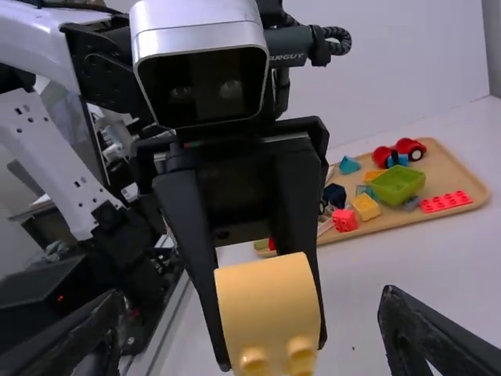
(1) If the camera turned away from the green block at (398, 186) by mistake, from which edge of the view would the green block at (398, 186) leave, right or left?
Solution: Right
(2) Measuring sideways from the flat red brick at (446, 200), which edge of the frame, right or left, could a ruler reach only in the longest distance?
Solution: Left
